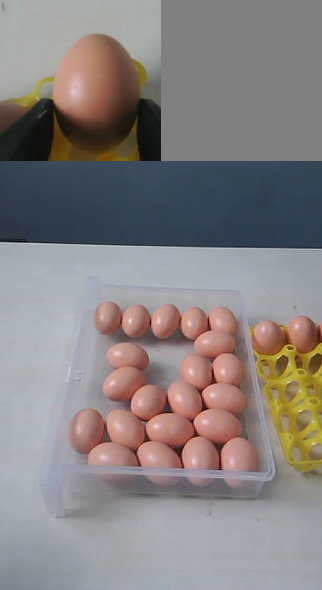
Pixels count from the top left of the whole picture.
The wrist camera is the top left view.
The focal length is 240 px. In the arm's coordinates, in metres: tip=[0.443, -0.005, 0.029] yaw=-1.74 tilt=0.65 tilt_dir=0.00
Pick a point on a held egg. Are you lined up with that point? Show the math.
Held egg: pixel (96, 77)
Going straight down, the gripper lands at: (97, 115)
Gap right in the image ≈ 0.002 m
Gap up in the image ≈ 0.016 m
Image right, in the arm's axes = (cos(yaw), sin(yaw)) = (cos(-1.74), sin(-1.74)) = (-0.168, -0.986)
Image up, in the arm's axes = (-sin(yaw), cos(yaw)) = (0.986, -0.168)
Move = gap right * image right + gap up * image up = 0.002 * (-0.168, -0.986) + 0.016 * (0.986, -0.168) = (0.015, -0.005) m
Target = tip + move = (0.443, -0.005) + (0.015, -0.005) = (0.458, -0.010) m
Distance to move = sqrt(0.015^2 + (-0.005)^2) = 0.016 m
Lined up (within 0.02 m)? 0.016 < 0.02, so yes
